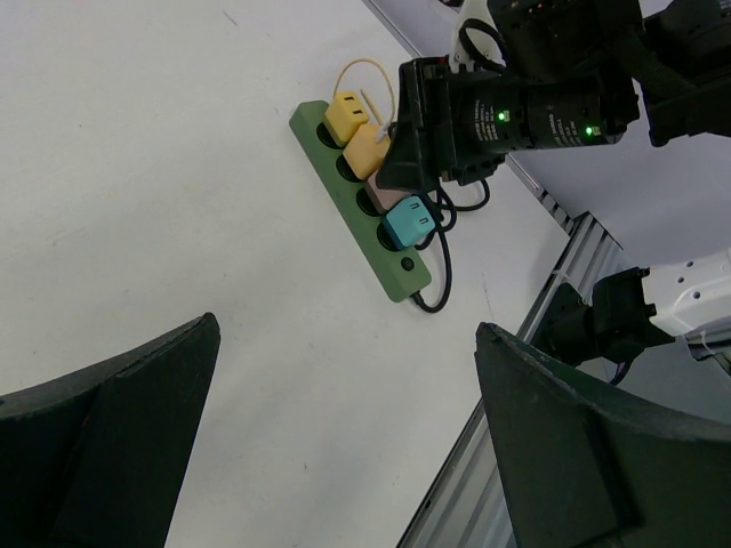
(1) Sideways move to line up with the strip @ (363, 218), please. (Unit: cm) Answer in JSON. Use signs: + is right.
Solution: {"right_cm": 0.2}
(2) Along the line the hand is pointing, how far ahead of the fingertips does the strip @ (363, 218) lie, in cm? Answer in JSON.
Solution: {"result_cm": 28.1}
